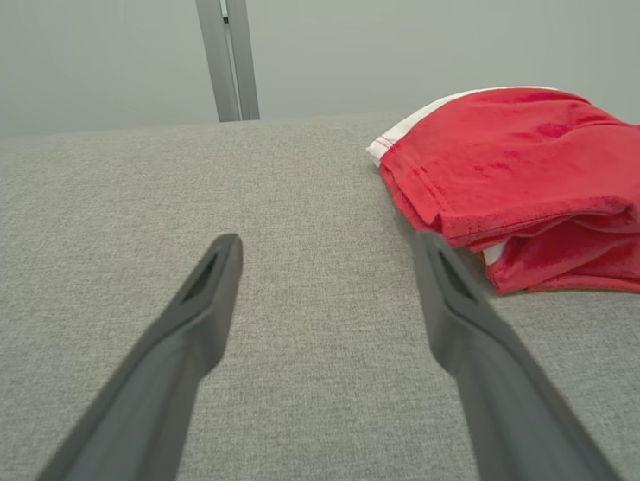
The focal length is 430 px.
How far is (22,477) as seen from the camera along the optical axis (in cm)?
17.2

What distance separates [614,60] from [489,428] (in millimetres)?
878

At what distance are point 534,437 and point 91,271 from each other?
0.834 ft

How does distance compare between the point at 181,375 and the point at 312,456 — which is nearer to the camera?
the point at 181,375

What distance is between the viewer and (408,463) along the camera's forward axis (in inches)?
6.94

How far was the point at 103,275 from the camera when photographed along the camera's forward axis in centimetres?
25.1

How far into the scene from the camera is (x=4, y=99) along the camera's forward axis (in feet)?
2.299

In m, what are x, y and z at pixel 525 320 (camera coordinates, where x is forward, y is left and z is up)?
(0.225, -0.107, -0.041)

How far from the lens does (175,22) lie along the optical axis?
0.643 metres

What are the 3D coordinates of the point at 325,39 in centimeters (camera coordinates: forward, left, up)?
(67.9, -0.9, 32.9)

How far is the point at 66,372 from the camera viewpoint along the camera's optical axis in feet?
0.672

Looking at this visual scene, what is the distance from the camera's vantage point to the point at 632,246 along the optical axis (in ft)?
0.758

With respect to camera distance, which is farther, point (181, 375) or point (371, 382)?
point (371, 382)

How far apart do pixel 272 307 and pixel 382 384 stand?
0.227 feet

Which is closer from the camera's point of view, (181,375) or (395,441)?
(181,375)

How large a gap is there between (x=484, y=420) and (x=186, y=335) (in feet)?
0.174

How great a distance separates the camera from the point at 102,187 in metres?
0.330

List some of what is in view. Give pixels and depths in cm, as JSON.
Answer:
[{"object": "garment", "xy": [562, 169], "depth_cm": 22.9}]
